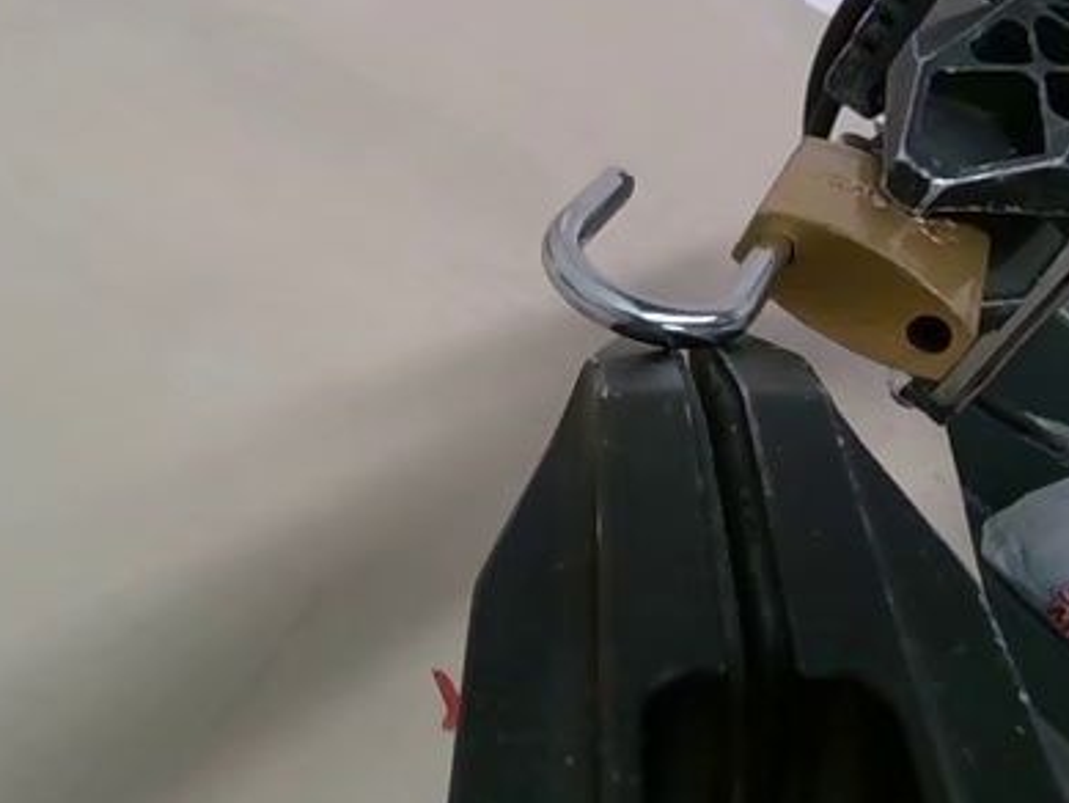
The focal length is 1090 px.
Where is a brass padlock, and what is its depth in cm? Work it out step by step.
Pixel: (867, 259)
Edge pixels: (767, 193), (978, 333)
Span in pixels = sqrt((978 - 767)^2 + (333 - 193)^2) = 253 px
Real span: about 2.5 cm
Distance = focal length * real span / span in pixels = 1090 * 2.5 / 253 = 10.8 cm
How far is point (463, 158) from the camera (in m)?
0.371
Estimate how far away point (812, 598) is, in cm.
6.3
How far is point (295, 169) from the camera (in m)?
0.320
